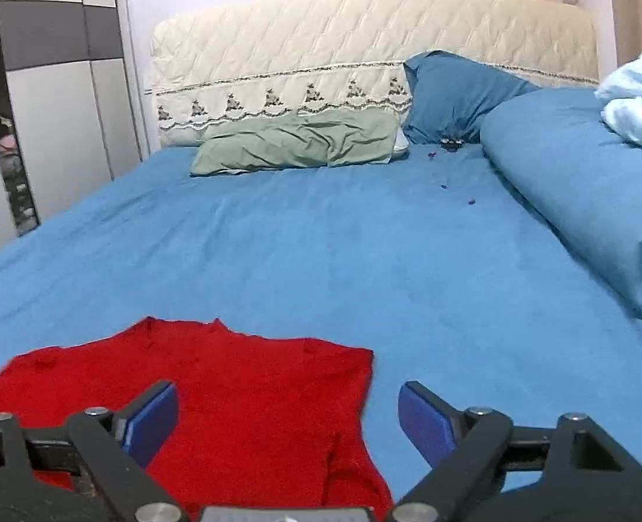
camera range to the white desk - not found
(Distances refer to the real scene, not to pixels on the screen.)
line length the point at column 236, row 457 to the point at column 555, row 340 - 369 millimetres
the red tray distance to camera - not in frame
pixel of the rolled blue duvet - column 620, row 216
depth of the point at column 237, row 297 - 624 millimetres
